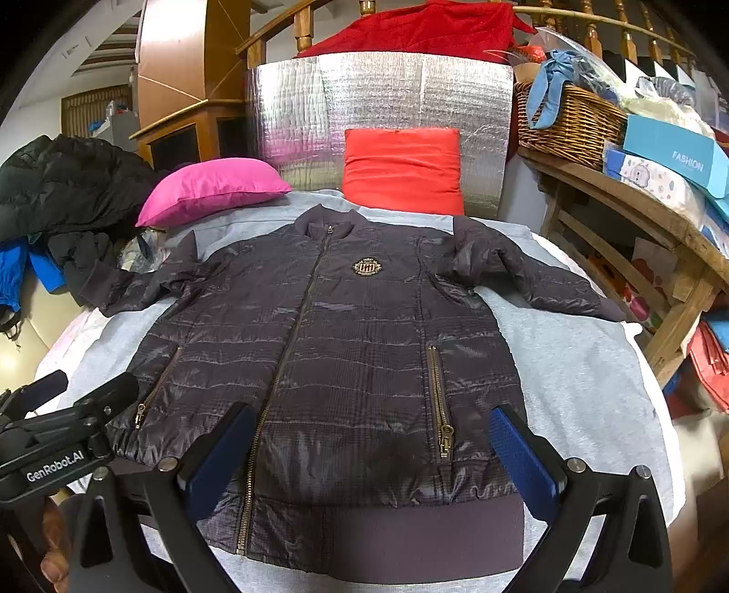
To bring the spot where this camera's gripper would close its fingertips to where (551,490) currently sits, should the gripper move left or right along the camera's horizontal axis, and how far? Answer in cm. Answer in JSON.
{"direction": "right", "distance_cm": 5.0}

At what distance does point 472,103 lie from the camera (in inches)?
27.89

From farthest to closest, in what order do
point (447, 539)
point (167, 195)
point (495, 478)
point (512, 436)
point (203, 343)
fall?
point (167, 195)
point (203, 343)
point (495, 478)
point (447, 539)
point (512, 436)

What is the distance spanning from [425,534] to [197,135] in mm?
1164

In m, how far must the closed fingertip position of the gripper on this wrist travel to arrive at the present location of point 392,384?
0.151

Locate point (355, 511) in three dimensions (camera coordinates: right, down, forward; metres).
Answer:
(-0.011, 0.147, 0.180)

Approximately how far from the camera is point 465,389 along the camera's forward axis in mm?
264

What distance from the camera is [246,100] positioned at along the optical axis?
75.9cm

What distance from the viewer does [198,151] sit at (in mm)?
725

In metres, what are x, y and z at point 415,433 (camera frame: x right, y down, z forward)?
(0.040, 0.097, 0.227)

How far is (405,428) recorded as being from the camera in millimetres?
231

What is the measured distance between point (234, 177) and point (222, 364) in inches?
19.19

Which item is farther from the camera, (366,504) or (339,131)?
(339,131)

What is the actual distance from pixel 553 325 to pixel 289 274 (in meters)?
0.438

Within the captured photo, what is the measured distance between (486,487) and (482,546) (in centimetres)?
5.1

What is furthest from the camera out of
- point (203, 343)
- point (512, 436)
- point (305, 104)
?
point (305, 104)

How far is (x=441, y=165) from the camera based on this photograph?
2.573ft

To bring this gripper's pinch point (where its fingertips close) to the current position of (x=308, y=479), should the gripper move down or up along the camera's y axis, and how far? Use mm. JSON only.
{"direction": "down", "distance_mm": 90}

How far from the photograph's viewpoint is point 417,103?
2.478 feet

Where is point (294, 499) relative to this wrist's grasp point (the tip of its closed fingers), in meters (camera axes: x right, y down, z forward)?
(-0.061, 0.105, 0.055)

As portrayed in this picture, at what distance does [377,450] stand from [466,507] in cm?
8.8

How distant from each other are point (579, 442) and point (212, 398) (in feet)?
1.311

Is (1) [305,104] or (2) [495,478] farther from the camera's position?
(1) [305,104]

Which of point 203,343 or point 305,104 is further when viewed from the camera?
point 305,104

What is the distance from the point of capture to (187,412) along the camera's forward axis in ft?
0.782

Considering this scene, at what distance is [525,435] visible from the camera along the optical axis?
8.1 cm

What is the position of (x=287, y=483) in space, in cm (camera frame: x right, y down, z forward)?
(-6.6, 13.1, 19.2)
